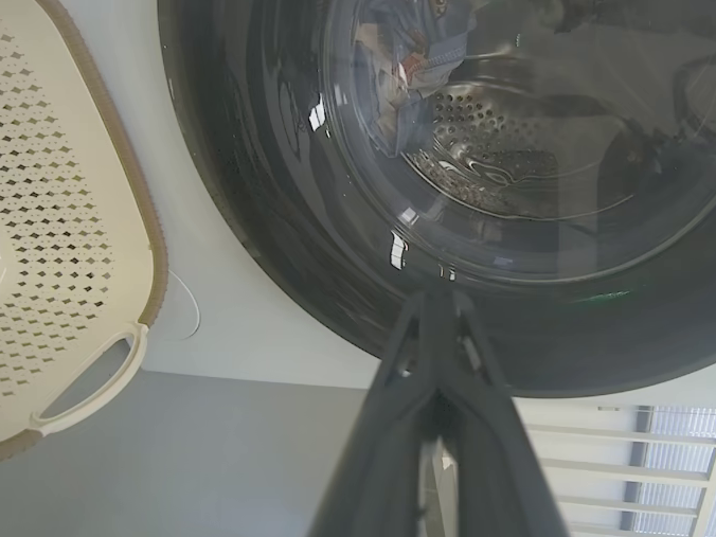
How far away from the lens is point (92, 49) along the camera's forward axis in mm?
393

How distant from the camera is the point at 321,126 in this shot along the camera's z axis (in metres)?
0.371

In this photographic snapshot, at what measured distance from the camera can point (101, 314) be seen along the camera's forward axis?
454mm

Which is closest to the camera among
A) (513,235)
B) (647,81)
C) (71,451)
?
(647,81)

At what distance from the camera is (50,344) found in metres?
0.435

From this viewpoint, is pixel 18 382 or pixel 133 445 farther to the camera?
pixel 133 445

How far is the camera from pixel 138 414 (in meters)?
0.636

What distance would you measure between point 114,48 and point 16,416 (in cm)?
25.6

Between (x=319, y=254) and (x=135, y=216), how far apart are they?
166 millimetres

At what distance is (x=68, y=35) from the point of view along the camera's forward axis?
0.367 m

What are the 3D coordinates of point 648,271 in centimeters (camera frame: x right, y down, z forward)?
(20.5, 0.4, 34.1)

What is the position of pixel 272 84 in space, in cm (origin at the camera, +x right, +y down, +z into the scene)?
(-5.5, -11.9, 34.0)

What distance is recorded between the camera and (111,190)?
0.442 meters

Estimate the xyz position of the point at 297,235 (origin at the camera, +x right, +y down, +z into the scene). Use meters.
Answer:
(-0.042, -0.024, 0.386)

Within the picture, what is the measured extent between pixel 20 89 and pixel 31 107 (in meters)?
0.014

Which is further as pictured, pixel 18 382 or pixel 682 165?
pixel 18 382

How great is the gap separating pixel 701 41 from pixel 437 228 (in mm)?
227

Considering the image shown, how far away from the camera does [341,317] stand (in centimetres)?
41.3

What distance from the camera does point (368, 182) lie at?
39.9 centimetres

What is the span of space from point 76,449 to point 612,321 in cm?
50.9

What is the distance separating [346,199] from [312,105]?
0.074 metres

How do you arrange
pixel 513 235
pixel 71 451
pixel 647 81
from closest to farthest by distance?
pixel 647 81 < pixel 513 235 < pixel 71 451

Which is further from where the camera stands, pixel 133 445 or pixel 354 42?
pixel 133 445
